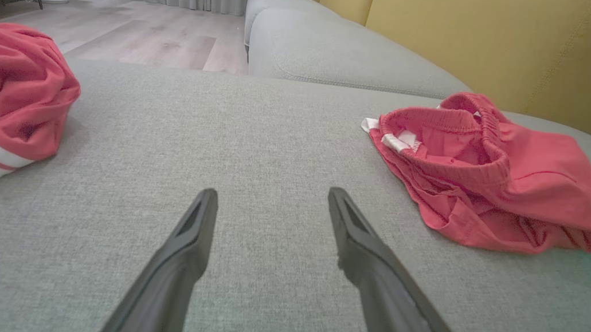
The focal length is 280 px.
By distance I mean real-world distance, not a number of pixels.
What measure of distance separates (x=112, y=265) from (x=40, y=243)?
1.73 inches

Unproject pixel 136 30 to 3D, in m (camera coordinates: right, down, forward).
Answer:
(-1.157, -0.991, 1.954)

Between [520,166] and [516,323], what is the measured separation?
11.2 cm

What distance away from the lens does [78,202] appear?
0.528ft

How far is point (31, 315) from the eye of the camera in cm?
11.1

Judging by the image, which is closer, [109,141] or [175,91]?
[109,141]

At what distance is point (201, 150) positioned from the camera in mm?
223

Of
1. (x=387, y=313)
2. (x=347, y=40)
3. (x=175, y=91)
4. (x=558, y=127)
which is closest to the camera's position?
(x=387, y=313)

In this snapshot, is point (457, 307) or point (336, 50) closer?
point (457, 307)

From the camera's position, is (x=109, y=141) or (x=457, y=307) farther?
(x=109, y=141)

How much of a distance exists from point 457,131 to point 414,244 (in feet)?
0.334

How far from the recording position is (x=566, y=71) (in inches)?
25.65

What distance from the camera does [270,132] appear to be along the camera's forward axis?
0.264 meters

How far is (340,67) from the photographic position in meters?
0.675

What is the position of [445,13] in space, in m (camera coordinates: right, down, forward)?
(0.502, -0.512, 0.978)

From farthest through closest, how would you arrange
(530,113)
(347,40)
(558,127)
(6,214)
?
(347,40), (530,113), (558,127), (6,214)

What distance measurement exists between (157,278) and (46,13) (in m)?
2.965

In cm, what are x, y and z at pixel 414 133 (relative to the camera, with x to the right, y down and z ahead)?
(10.0, -2.8, 24.5)

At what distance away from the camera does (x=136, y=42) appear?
172.2cm

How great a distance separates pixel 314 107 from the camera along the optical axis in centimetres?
33.2

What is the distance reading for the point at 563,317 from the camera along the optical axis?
178mm

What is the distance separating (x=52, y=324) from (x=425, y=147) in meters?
0.263

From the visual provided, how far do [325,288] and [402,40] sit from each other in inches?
50.62
